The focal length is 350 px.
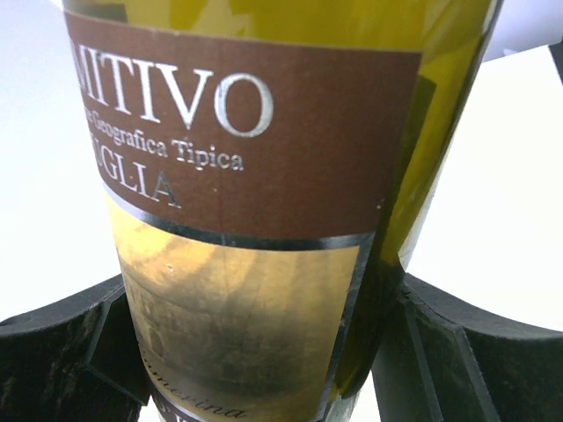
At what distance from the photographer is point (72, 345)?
73mm

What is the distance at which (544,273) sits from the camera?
1.216ft

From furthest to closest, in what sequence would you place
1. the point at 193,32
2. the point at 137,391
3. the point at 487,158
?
the point at 487,158
the point at 137,391
the point at 193,32

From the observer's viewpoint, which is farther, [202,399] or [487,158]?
[487,158]

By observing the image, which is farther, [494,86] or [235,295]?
[494,86]

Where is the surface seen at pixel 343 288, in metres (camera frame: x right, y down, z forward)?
(0.011, 0.014, 0.065)

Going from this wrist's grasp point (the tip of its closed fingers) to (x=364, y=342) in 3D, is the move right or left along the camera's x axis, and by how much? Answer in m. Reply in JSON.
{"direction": "right", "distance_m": 0.026}

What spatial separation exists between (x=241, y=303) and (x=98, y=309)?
0.046 meters

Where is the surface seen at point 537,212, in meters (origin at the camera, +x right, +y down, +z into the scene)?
(0.301, -0.003, 0.403)

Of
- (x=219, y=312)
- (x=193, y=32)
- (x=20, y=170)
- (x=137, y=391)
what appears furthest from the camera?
(x=20, y=170)

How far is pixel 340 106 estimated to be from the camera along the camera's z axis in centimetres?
4.5

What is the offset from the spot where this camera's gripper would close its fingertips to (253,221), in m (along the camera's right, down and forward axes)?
(0.002, -0.018, -0.096)

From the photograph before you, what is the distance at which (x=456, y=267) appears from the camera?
1.367 ft

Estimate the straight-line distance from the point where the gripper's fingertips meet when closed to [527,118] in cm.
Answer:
48.9

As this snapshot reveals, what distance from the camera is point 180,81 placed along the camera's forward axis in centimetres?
4.4

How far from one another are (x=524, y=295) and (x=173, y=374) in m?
0.411

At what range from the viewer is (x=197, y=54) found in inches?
1.67

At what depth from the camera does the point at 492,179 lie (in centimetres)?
44.8

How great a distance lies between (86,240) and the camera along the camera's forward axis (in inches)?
22.95

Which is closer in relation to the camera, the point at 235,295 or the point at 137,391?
the point at 235,295

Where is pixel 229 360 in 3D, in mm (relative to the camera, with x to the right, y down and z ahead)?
(-11, 30, 70)

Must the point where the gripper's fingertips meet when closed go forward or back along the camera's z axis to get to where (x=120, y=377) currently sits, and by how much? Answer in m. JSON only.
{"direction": "back", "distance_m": 0.054}

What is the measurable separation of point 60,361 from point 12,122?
59.3cm

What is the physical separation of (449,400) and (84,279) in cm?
62.6

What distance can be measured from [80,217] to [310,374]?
61.3 centimetres

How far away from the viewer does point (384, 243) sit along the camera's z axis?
63 millimetres

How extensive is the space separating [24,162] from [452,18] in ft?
2.067
